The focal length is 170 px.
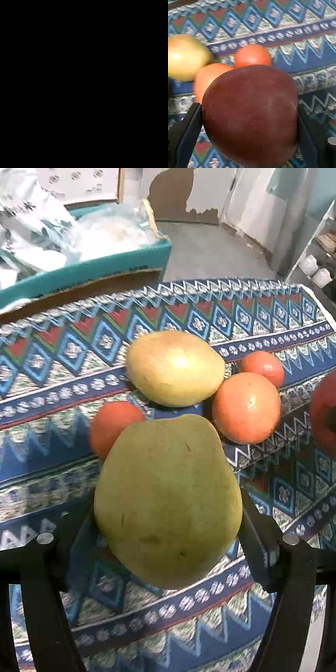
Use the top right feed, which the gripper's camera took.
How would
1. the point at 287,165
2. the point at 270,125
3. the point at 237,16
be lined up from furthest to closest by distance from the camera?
the point at 237,16 > the point at 287,165 > the point at 270,125

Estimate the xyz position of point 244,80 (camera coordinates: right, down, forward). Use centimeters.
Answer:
(-0.5, -0.2, 10.3)

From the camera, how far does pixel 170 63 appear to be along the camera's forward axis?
0.646 feet

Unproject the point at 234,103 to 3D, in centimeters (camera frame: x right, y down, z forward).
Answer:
(-1.0, 1.1, 9.7)

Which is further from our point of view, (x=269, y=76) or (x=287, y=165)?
(x=287, y=165)

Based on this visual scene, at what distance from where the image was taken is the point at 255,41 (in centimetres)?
24.7

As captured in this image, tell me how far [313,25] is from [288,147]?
0.20 metres

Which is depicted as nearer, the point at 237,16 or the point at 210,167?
the point at 210,167

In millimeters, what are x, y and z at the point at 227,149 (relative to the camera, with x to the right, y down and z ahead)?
(-16, 43, 105)

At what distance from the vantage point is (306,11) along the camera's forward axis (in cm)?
24.1

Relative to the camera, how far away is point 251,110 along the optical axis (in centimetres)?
9.4

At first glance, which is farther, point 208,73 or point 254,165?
point 208,73

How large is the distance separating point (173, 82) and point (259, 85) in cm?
19.5

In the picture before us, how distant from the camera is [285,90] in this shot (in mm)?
102

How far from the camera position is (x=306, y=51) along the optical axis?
0.23m

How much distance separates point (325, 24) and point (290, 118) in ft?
0.63

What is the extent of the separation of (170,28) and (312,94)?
0.25 m

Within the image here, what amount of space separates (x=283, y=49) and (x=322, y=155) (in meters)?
0.18

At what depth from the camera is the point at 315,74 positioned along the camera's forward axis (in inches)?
8.40

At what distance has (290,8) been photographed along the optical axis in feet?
0.81

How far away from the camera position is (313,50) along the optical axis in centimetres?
22.5

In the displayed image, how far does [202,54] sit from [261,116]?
0.14 metres

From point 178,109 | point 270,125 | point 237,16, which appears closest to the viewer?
point 270,125
